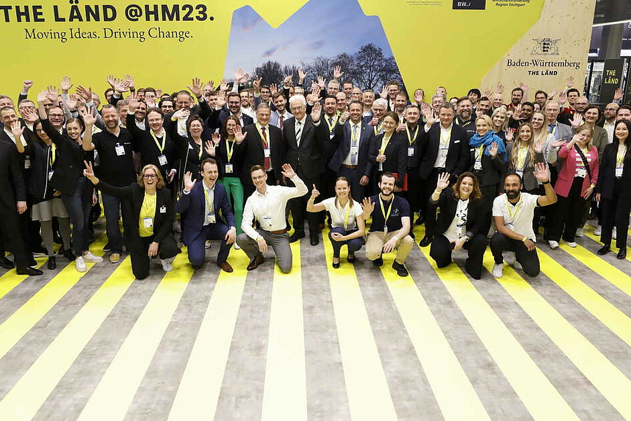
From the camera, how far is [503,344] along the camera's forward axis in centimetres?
407

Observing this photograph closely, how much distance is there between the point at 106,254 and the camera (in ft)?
18.9

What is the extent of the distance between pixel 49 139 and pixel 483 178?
5.38m

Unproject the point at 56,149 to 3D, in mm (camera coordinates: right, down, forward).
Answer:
(-3012, -709, 5076)

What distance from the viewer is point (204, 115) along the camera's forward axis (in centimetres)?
679

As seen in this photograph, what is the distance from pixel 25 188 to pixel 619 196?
7192 millimetres

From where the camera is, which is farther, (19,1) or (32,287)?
(19,1)

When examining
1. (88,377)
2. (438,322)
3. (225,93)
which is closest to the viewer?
(88,377)

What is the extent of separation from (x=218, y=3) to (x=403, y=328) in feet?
26.5

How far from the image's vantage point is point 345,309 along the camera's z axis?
15.1 feet

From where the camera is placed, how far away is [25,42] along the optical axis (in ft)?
30.2

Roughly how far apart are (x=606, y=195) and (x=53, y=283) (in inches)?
268

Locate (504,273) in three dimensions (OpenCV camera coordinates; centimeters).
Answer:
(225, 74, 550)

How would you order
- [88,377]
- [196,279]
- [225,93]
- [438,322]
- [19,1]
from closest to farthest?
[88,377], [438,322], [196,279], [225,93], [19,1]

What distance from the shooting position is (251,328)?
4250mm

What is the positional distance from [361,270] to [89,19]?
8.12 metres

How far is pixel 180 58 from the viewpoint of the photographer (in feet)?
31.6

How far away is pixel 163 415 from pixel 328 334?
1.57 metres

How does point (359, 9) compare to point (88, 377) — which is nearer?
point (88, 377)

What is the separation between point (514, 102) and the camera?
321 inches

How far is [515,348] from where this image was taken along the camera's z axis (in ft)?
13.1

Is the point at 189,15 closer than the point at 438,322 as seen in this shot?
No

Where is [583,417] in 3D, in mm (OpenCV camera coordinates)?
(1842, 1421, 3256)
